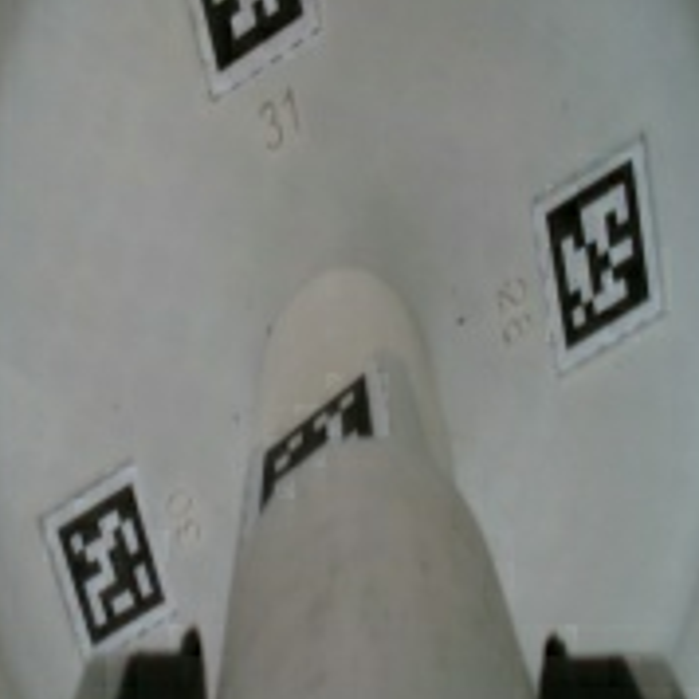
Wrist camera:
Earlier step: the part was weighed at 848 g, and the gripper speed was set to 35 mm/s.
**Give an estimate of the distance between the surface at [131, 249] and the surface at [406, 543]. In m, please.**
~0.092 m

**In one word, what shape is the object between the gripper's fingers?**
Cylinder

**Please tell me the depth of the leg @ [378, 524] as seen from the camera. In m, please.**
~0.073 m

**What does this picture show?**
A pale, rounded post with a black-and-white marker on it sits between two dark gripper fingers, in front of a whitish surface bearing more markers and handwritten numbers.

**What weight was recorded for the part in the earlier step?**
The part weighed 848 g.

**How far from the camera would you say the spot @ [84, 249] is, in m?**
~0.139 m

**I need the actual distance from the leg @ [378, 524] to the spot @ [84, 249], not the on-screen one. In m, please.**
~0.095 m

